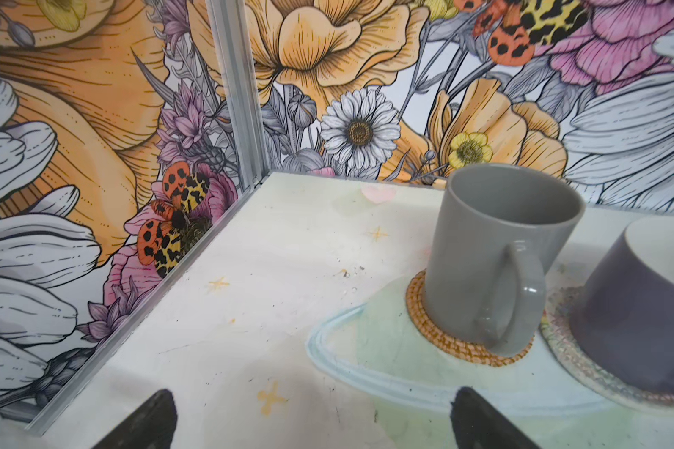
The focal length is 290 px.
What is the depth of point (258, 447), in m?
0.195
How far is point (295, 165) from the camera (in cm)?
53.9
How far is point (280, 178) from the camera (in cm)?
48.3
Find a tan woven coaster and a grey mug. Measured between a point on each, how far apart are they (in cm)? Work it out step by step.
Tan woven coaster: at (468, 351), depth: about 23.3 cm
Grey mug: at (510, 212), depth: about 22.8 cm
Difference in the image plane: about 11.0 cm
Depth difference = 23.3 - 22.8 = 0.5 cm
Total distance = sqrt(difference in the image plane^2 + depth difference^2) = sqrt(11.0^2 + 0.5^2) = 11.0 cm
